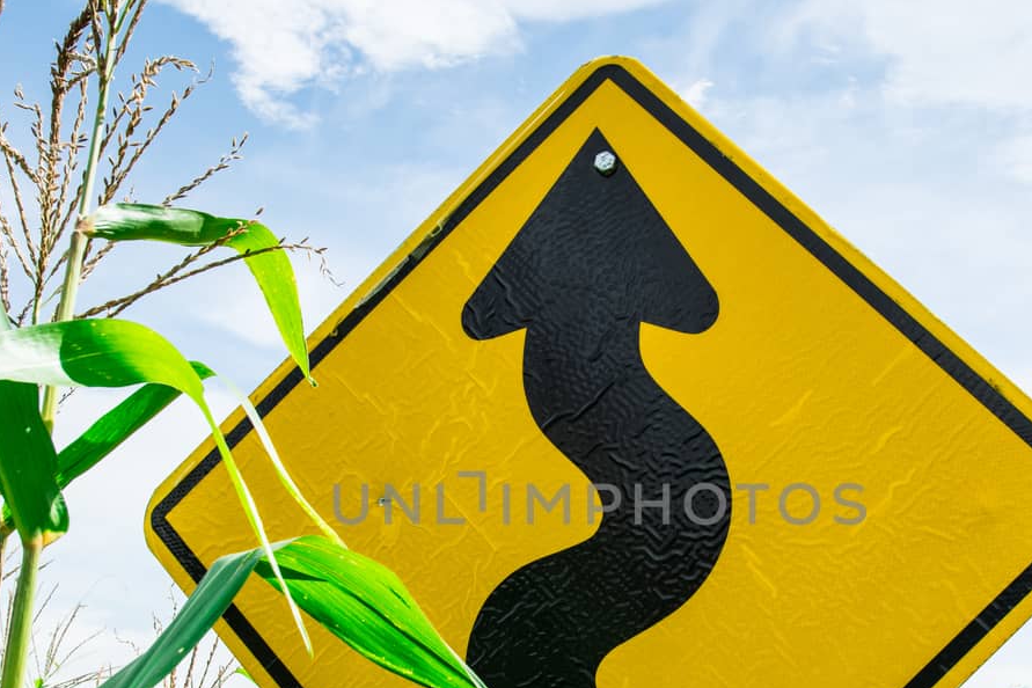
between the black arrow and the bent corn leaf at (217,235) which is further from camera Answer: The black arrow
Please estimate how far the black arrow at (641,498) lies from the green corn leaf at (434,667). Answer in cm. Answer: 32.2 cm
